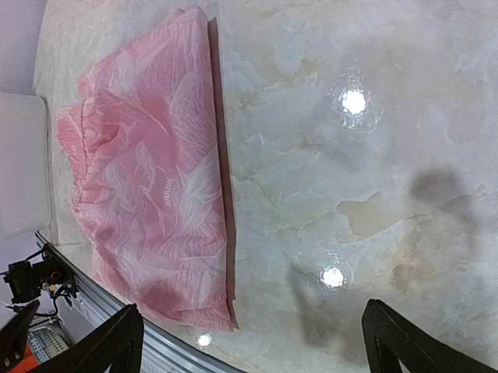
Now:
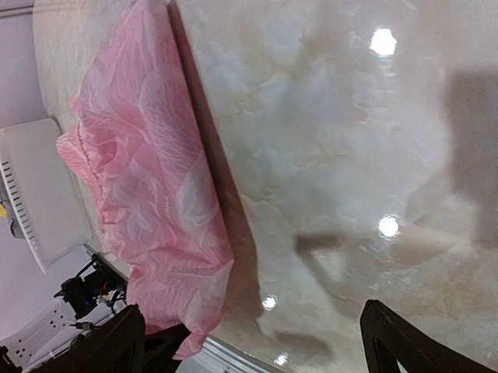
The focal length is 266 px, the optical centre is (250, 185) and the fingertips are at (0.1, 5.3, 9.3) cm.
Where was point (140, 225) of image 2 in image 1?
[123, 207]
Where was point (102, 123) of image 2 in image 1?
[113, 105]
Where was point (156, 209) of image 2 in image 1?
[149, 192]
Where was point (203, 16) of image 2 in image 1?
[230, 31]
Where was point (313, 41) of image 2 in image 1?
[311, 62]
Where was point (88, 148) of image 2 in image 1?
[88, 125]
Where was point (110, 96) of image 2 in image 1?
[140, 81]
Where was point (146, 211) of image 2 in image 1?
[133, 195]
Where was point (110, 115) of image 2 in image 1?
[128, 99]
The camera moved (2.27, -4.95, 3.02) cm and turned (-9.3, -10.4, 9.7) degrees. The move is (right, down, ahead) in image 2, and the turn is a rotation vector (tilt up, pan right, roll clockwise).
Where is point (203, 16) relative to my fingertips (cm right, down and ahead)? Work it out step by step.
Same point in image 1: (230, 31)
Lens distortion: significant, but it mostly cancels in the depth
With the camera's turn undone = (230, 31) rotated by (9.3, 10.4, -9.7) degrees = (246, -30)
Shift in y = -30 − 16 = -46 px
Pixels from centre = -30 − 185 = -215 px
Depth = (focal length × move down − pixels from centre × move ahead) / shift = (266 × (-4.95) − (-215) × 3.02) / (-46) = (-1316.7 − (-649.3)) / (-46) = -667.4 / (-46) = 14.5 cm
Right of the camera ≈ -3.0 cm
Down from the camera ≈ -10.8 cm
Offset = (right, down, depth) − fingertips = (-3.0, -10.8, 14.5) − (0.1, 5.3, 9.3) = (-3.1, -16.1, 5.2) cm
Is that point where the fingertips would close? no
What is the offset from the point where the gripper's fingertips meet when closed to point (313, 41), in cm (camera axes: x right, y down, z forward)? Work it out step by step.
Same point in image 1: (311, 62)
Lens distortion: significant, but it mostly cancels in the depth
With the camera's turn undone = (311, 62) rotated by (9.3, 10.4, -9.7) degrees = (344, -19)
Shift in y = -19 − 41 = -60 px
Pixels from centre = -19 − 185 = -204 px
Depth = (focal length × move down − pixels from centre × move ahead) / shift = (266 × (-4.95) − (-204) × 3.02) / (-60) = (-1316.7 − (-616.08)) / (-60) = -700.62 / (-60) = 11.7 cm
Right of the camera ≈ 3.2 cm
Down from the camera ≈ -7.2 cm
Offset = (right, down, depth) − fingertips = (3.2, -7.2, 11.7) − (0.1, 5.3, 9.3) = (3.1, -12.5, 2.4) cm
Is that point where the fingertips would close? no
